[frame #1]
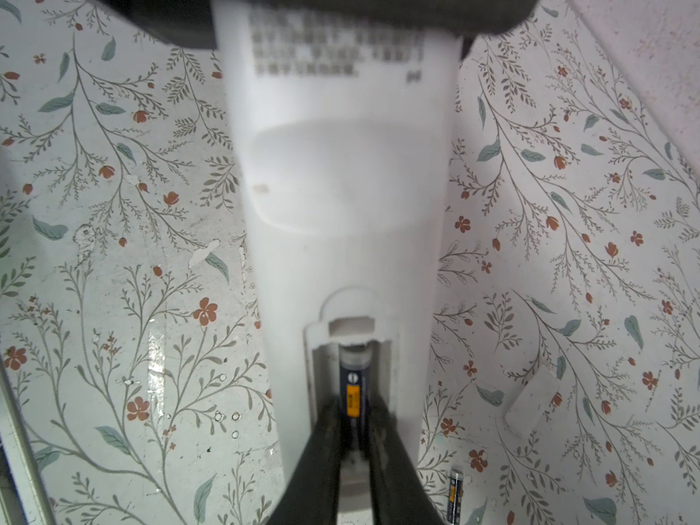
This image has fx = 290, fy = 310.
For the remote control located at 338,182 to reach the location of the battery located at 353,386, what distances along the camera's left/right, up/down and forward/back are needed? Right 0.3 centimeters, down 5.0 centimeters, forward 2.4 centimeters.
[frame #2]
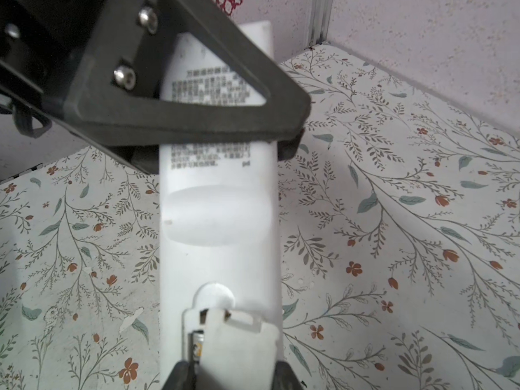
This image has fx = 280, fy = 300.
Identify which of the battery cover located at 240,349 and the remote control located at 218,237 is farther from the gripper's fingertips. The remote control.
